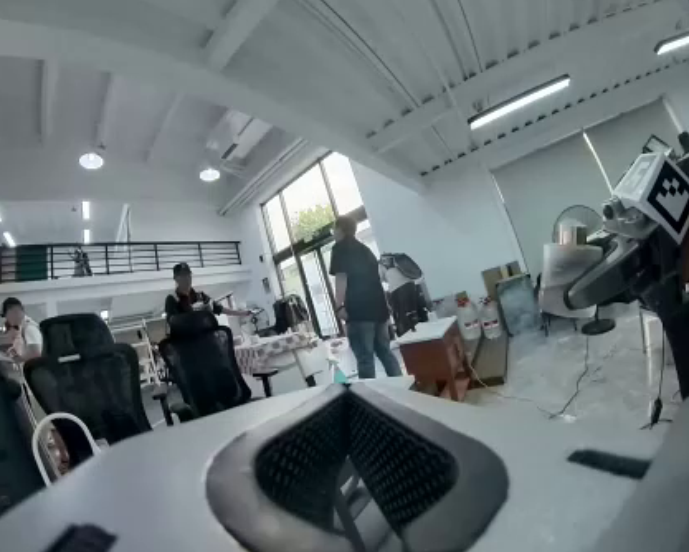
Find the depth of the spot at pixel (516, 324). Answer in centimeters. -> 339 cm
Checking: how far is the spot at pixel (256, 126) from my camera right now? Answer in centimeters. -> 495 cm
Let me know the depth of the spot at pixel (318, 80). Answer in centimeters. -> 166 cm
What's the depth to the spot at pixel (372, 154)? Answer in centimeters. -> 267 cm
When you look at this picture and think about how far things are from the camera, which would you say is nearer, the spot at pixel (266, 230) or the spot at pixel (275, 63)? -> The spot at pixel (275, 63)
